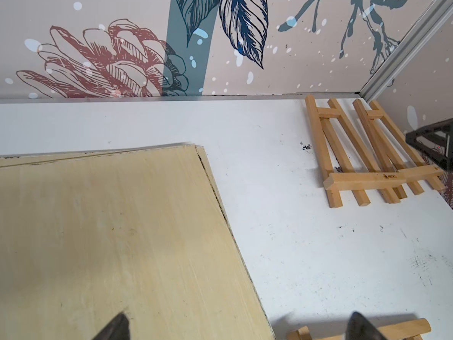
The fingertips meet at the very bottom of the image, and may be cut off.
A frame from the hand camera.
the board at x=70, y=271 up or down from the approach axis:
Down
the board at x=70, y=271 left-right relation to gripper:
Left
